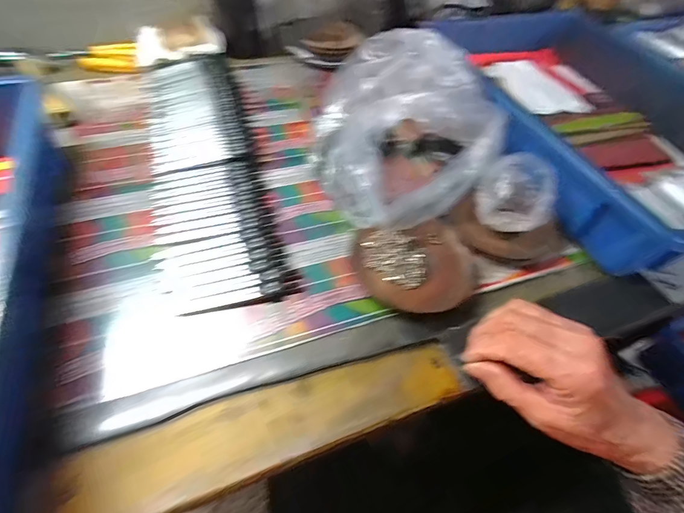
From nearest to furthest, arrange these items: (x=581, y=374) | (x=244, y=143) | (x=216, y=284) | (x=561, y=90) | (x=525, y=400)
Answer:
(x=581, y=374)
(x=525, y=400)
(x=216, y=284)
(x=244, y=143)
(x=561, y=90)

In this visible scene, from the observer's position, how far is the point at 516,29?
602 mm

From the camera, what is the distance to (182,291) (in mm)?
311

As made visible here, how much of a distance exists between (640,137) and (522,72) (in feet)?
0.643

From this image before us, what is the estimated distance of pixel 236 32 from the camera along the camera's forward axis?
55.3 cm

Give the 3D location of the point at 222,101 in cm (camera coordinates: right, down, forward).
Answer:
(-15.4, -19.8, 45.9)

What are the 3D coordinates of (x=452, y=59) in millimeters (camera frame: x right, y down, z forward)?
(120, -215, 390)

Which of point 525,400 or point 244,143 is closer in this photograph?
point 525,400

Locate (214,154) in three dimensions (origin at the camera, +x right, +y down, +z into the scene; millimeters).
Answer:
(-146, -117, 409)

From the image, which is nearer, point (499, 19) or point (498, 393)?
point (498, 393)

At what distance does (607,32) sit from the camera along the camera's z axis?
0.598m

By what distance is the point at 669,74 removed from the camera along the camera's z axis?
20.25 inches

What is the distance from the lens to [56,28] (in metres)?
0.618

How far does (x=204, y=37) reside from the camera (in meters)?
0.541

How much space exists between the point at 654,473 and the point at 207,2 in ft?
2.335

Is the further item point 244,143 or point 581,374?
point 244,143

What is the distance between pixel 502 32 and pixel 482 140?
0.344 meters

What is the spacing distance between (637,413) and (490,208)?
214 millimetres

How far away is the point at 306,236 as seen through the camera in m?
0.358

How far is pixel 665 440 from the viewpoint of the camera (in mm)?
227

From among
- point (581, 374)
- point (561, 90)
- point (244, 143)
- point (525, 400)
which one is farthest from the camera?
point (561, 90)

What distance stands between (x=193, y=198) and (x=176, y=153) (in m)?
0.070

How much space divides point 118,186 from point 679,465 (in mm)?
513
